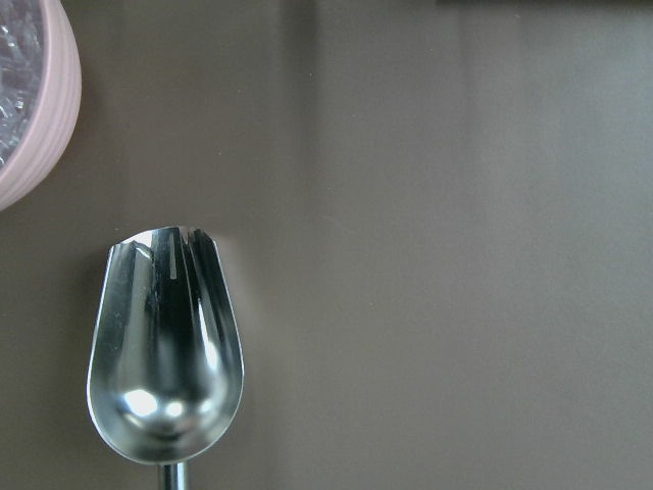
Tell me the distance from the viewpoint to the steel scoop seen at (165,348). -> 11.9 inches.
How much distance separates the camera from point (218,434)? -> 11.2 inches.
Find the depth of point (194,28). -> 12.8 inches.
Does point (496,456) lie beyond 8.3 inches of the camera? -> Yes.
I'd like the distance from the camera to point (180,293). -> 12.1 inches.
